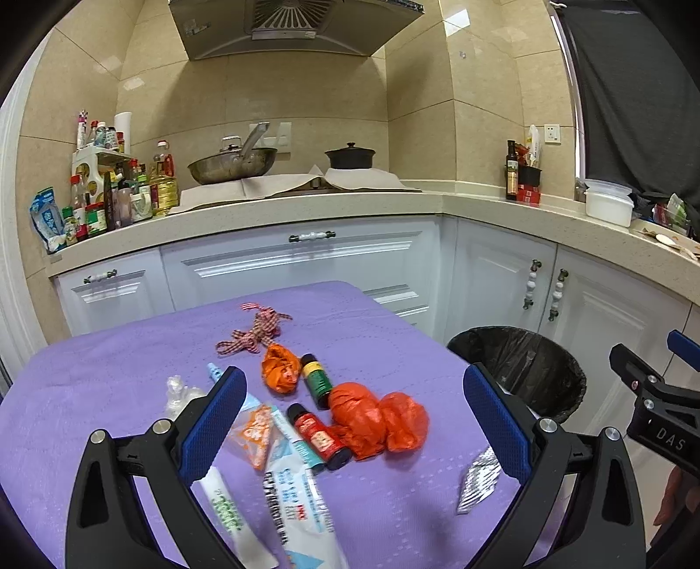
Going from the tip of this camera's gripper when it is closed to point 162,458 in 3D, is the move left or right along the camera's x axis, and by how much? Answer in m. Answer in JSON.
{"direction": "left", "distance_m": 0.052}

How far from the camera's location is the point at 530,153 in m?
0.795

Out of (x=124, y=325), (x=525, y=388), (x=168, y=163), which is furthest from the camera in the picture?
(x=168, y=163)

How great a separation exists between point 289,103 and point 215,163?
1.843ft

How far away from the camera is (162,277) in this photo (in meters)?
0.546

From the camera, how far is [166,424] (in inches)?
2.42

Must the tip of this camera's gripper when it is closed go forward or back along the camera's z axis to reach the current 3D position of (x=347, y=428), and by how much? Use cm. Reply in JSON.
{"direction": "forward", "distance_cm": 6.5}

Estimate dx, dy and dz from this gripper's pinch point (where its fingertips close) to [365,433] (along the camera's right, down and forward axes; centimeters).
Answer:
(0.9, 7.1, 5.3)

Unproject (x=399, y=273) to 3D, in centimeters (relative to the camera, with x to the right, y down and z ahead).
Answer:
(13.7, -6.3, 80.7)

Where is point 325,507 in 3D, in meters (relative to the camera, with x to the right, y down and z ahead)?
(-0.019, 0.142, 0.137)

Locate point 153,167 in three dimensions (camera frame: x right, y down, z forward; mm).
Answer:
(-707, -447, 668)

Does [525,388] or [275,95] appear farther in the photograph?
[275,95]

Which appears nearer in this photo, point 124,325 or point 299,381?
point 299,381

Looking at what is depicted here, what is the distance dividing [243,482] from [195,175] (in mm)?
868

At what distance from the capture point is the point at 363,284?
0.776 m

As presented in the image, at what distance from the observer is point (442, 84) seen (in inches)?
28.95

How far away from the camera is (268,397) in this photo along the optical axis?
0.255 metres

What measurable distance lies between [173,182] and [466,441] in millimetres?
1052

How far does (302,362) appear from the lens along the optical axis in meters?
0.283

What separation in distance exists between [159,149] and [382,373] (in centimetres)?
102.6

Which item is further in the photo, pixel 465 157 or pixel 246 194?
pixel 465 157

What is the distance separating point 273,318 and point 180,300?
41.9cm

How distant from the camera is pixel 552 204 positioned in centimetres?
84.1

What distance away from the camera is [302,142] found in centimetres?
104.6

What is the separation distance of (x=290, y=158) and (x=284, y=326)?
94.6 centimetres

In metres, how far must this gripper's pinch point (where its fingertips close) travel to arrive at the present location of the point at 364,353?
0.196

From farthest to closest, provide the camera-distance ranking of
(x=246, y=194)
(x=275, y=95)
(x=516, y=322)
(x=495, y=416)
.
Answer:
(x=275, y=95) → (x=246, y=194) → (x=516, y=322) → (x=495, y=416)
